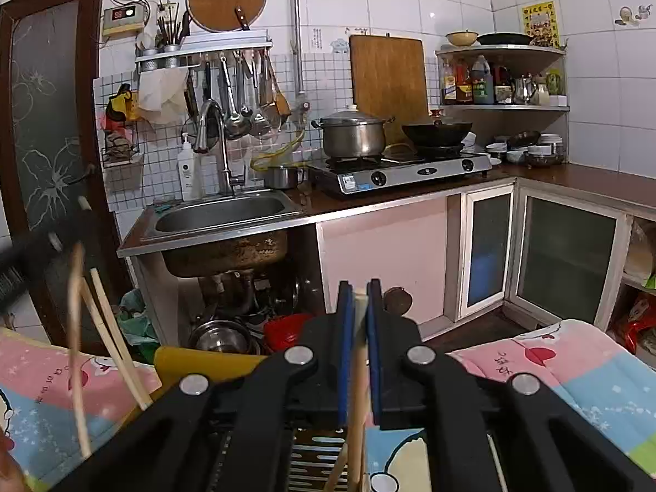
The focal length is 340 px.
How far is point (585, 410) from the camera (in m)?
0.230
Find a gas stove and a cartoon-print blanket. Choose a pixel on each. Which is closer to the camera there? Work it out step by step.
Gas stove: at (342, 178), depth ≈ 112.8 cm
Cartoon-print blanket: at (618, 394), depth ≈ 22.7 cm
Compare the depths: 22.7 < 112.8
Answer: cartoon-print blanket
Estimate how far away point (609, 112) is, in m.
1.357
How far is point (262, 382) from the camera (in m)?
0.064
